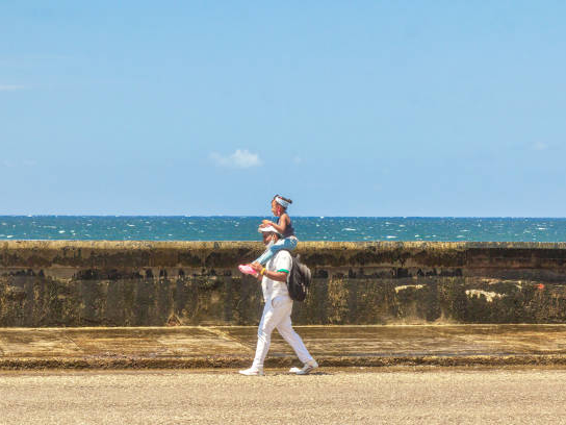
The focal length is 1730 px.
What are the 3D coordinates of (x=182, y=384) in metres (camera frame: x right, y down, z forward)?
(-0.80, 1.37, 13.75)

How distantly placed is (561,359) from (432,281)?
158 inches

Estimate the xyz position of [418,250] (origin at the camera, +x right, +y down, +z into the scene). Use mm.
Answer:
(1593, 446, 20279)

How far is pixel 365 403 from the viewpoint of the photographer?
12585 mm

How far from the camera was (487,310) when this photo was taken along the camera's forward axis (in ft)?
66.9

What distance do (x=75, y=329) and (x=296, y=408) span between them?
681 cm

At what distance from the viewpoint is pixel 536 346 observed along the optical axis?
17413mm

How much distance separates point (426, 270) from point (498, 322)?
1105 mm

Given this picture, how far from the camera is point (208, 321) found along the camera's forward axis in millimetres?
19334

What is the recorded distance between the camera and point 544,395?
13410 millimetres

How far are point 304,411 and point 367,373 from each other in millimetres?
3213

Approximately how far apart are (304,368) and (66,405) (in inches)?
127

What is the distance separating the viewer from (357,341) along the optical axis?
17.7 metres

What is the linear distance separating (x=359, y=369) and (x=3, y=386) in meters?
3.64

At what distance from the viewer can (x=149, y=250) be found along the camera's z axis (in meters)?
19.2

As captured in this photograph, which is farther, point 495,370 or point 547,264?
point 547,264

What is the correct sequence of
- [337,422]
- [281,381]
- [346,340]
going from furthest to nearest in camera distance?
[346,340]
[281,381]
[337,422]

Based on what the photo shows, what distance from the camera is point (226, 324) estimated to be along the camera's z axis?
19.4 meters

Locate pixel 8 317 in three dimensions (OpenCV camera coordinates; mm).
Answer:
(-2943, 1122, 18549)

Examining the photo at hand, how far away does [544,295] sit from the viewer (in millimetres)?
20611

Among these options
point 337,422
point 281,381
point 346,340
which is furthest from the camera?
point 346,340

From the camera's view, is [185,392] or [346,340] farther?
[346,340]
